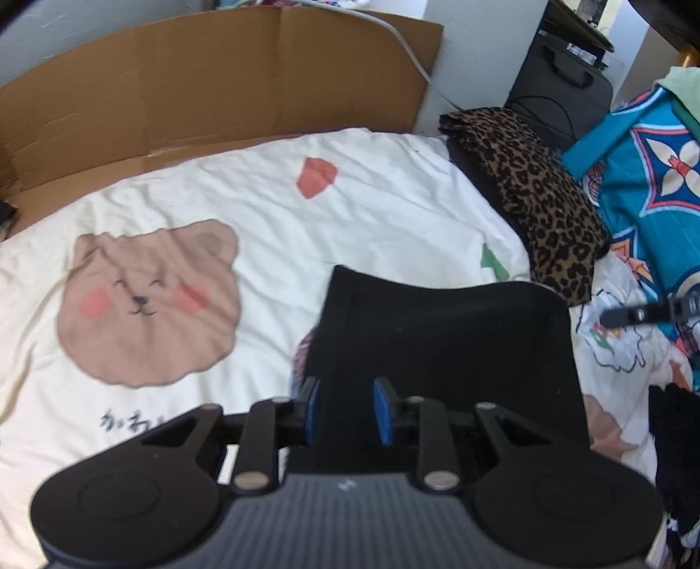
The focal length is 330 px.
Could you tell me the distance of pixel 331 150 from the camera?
0.403 meters

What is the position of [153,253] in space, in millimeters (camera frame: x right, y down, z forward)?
(-205, -57, 285)

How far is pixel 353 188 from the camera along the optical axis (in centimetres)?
37.4

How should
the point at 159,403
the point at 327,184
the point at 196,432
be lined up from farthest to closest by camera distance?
1. the point at 327,184
2. the point at 159,403
3. the point at 196,432

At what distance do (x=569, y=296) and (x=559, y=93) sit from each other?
0.660m

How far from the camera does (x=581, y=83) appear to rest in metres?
0.538

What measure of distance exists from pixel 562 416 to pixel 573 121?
0.843 meters

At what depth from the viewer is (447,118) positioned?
1.407 ft

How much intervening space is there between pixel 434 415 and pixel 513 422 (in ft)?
0.077

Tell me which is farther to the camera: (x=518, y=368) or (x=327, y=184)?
(x=327, y=184)

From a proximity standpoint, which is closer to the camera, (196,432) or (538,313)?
(196,432)

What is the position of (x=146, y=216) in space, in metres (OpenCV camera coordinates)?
(-0.237, -0.106, 0.308)

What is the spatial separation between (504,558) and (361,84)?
0.510 metres

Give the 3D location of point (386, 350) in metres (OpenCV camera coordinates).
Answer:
(0.027, 0.033, 0.252)

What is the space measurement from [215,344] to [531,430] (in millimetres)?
239

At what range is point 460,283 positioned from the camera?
1.076 ft

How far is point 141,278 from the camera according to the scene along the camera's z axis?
0.877 feet

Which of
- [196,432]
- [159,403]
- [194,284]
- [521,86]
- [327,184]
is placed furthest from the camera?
[521,86]

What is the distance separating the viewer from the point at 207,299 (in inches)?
10.61

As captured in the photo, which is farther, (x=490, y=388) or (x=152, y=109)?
(x=152, y=109)

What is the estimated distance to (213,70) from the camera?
33.1 cm

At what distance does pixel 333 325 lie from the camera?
0.263 m

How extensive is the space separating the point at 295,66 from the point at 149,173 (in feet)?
0.807
